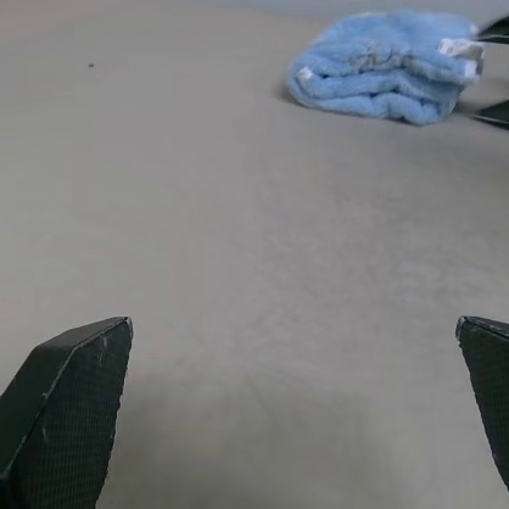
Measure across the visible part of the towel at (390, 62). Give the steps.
Real size: about 14.5 cm
Opposite edges: (306, 48), (479, 77)
Apparent size = sqrt((479 - 306)^2 + (77 - 48)^2) = 175 px
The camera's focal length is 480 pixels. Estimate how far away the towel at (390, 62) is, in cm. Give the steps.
Distance from the camera = focal length * real size / apparent size = 480 * 14.5 / 175 = 39.8 cm
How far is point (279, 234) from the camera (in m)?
0.276
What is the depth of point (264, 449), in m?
0.169
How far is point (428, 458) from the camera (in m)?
0.169
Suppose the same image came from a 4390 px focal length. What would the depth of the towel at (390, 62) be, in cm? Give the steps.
Distance from the camera = focal length * real size / apparent size = 4390 * 14.5 / 175 = 363.7 cm
